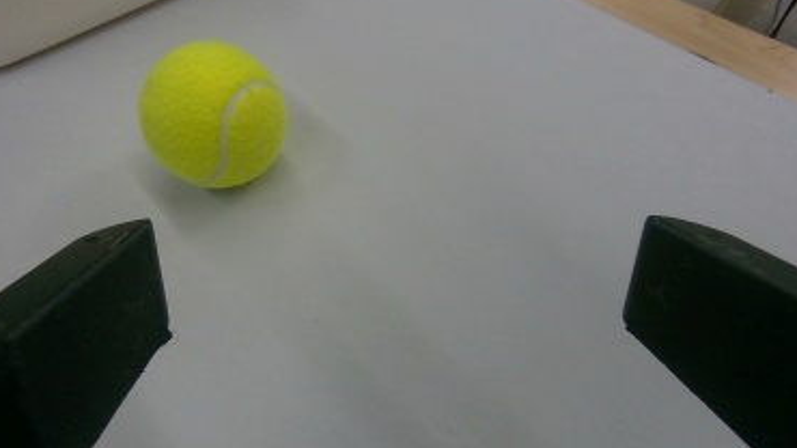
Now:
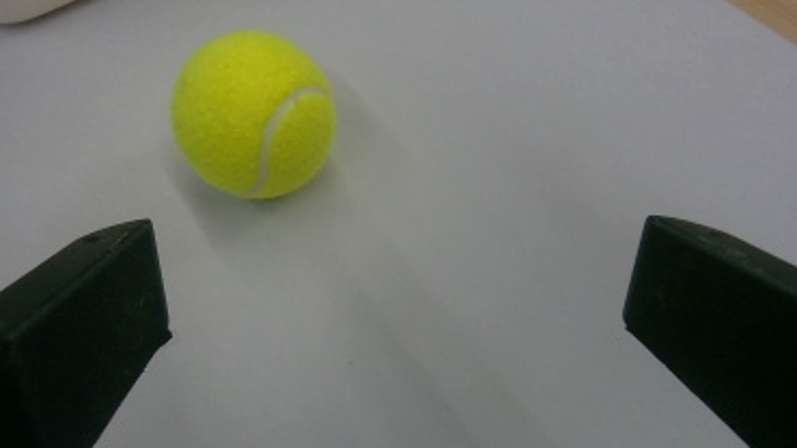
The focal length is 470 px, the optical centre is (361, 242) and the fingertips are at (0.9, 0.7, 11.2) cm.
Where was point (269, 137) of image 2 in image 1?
[227, 121]
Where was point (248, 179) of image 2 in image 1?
[211, 162]
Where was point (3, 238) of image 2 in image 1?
out of view
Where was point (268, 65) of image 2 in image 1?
[222, 62]
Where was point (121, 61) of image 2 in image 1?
[90, 93]
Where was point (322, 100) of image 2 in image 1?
[271, 92]
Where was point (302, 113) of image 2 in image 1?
[255, 101]
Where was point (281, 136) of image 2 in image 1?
[237, 120]
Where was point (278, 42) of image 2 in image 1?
[231, 46]
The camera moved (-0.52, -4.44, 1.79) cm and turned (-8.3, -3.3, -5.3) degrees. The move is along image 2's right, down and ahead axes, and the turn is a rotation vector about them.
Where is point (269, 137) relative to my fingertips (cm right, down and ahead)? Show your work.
In image 1: (227, 121)
Lens distortion: small
Without the rotation = (227, 121) rotated by (8.3, 3.3, 5.3) degrees = (265, 36)
Shift in y = 36 − 137 = -101 px
Pixels from centre = 36 − 242 = -206 px
Depth = (focal length × move down − pixels from centre × move ahead) ÷ shift = (470 × (-4.44) − (-206) × 1.79) ÷ (-101) = (-2086.8 − (-368.74)) ÷ (-101) = -1718.06 ÷ (-101) = 17.0 cm
Right of the camera = (x − centre x) × depth ÷ focal length = (269 − 361) × 17.0 ÷ 470 = -3.3 cm
Down from the camera = (y − centre y) × depth ÷ focal length = (137 − 242) × 17.0 ÷ 470 = -3.8 cm
From the fingertips = (right, down, depth) − fingertips = (-3.3, -3.8, 17.0) − (0.9, 0.7, 11.2) = (-4.2, -4.5, 5.8) cm
Between the fingers? no
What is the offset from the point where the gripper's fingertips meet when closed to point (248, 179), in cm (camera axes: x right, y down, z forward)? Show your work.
In image 1: (211, 162)
Lens distortion: small
Without the rotation = (211, 162) rotated by (8.3, 3.3, 5.3) degrees = (247, 79)
Shift in y = 79 − 179 = -100 px
Pixels from centre = 79 − 242 = -163 px
Depth = (focal length × move down − pixels from centre × move ahead) ÷ shift = (470 × (-4.44) − (-163) × 1.79) ÷ (-100) = (-2086.8 − (-291.77)) ÷ (-100) = -1795.03 ÷ (-100) = 18.0 cm
Right of the camera = (x − centre x) × depth ÷ focal length = (248 − 361) × 18.0 ÷ 470 = -4.3 cm
Down from the camera = (y − centre y) × depth ÷ focal length = (179 − 242) × 18.0 ÷ 470 = -2.4 cm
From the fingertips = (right, down, depth) − fingertips = (-4.3, -2.4, 18.0) − (0.9, 0.7, 11.2) = (-5.2, -3.1, 6.8) cm
Between the fingers? no
